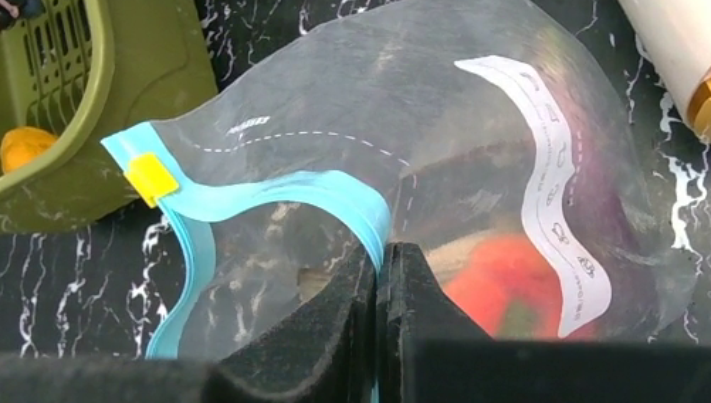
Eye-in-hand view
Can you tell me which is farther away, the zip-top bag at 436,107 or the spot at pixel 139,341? The spot at pixel 139,341
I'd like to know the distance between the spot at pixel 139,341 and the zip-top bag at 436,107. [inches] 18.8 in
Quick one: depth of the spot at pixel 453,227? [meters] 0.190 m
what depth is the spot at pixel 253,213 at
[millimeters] 181 mm
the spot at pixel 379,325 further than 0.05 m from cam Yes
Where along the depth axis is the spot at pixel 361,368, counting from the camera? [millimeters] 112 mm
